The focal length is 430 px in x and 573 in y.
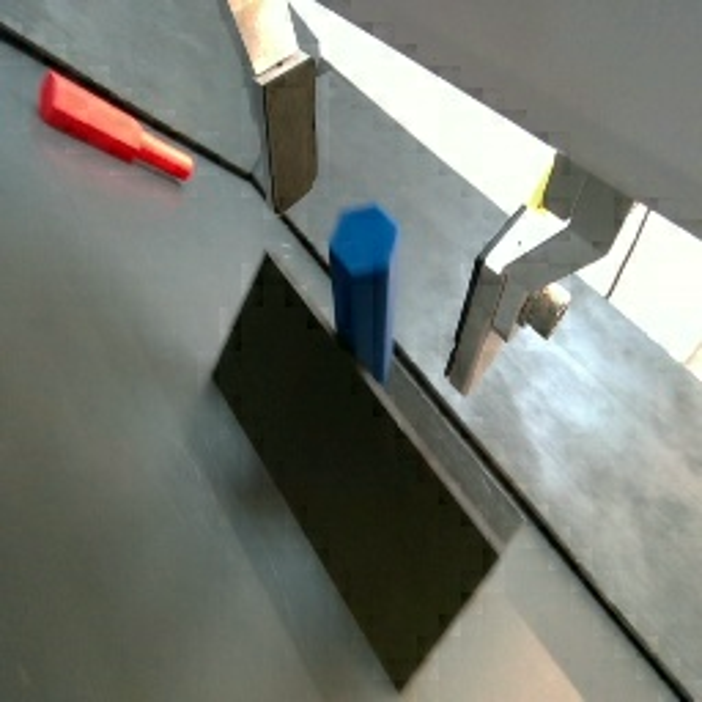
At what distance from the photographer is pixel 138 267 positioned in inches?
8.26

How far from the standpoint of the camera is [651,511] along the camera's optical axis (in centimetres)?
32.8

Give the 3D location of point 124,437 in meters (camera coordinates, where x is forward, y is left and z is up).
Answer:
(0.134, 0.068, -0.020)

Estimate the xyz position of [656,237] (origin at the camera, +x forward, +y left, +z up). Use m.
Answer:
(0.745, -0.551, 0.154)

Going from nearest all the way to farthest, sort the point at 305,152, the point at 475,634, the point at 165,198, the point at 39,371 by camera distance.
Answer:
the point at 39,371
the point at 305,152
the point at 475,634
the point at 165,198

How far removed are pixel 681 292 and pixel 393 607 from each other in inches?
31.92

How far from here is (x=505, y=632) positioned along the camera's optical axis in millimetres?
199

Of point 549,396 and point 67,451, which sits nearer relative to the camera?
point 67,451

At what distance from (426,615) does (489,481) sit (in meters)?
0.08

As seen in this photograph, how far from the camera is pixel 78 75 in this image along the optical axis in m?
0.34

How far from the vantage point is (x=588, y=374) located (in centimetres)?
38.3

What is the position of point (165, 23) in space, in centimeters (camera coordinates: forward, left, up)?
(40.1, 16.7, 23.4)

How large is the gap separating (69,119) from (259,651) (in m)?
0.26

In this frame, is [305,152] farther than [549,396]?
No

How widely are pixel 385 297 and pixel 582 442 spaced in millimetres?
292

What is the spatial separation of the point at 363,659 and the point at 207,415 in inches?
3.42

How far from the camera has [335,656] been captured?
0.422ft

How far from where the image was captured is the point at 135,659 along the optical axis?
0.09 metres

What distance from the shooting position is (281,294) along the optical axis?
0.17m

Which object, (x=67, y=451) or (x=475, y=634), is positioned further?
(x=475, y=634)

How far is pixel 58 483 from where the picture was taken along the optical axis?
0.11 metres

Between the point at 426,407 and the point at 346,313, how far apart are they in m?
0.09

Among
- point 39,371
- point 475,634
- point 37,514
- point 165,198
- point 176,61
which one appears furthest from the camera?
point 176,61
